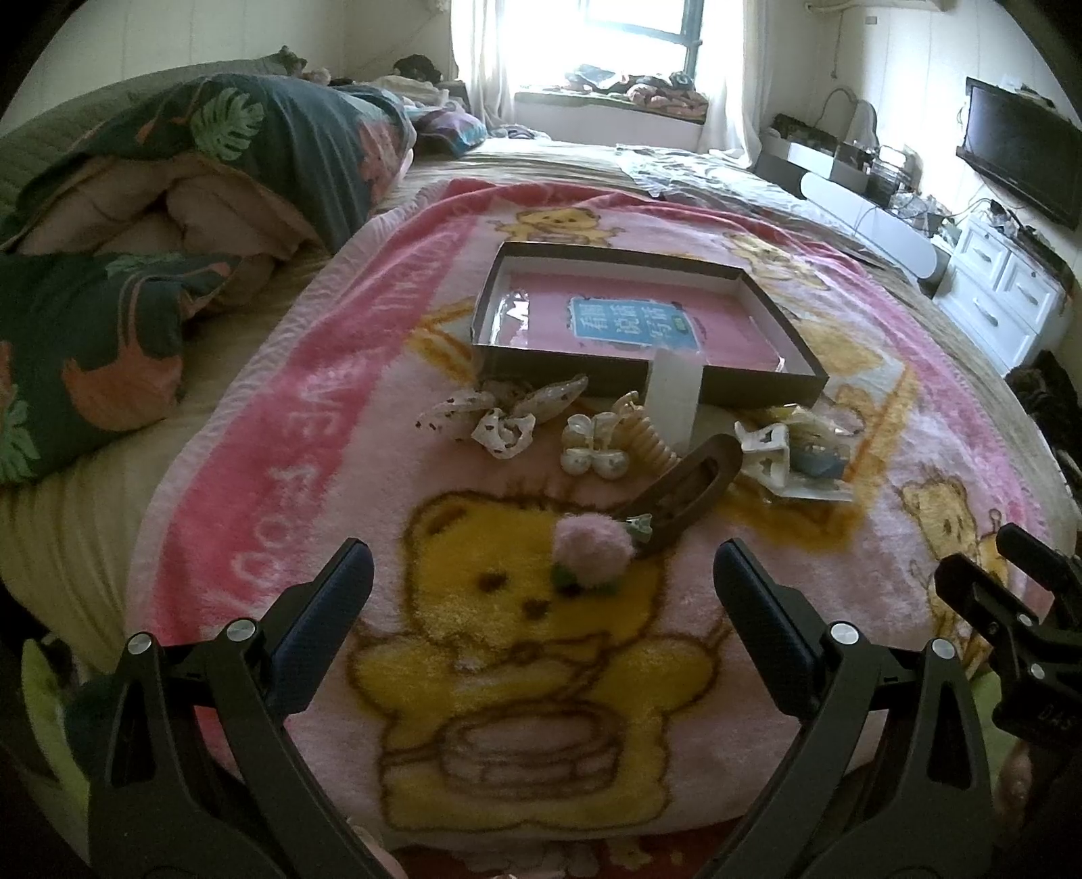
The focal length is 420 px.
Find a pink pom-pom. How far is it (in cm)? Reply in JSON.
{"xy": [592, 544], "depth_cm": 19.2}
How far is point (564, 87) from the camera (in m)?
2.141
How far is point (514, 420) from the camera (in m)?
0.256
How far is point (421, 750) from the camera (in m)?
0.144
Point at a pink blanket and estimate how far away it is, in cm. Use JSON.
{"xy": [464, 721], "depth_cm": 15.5}
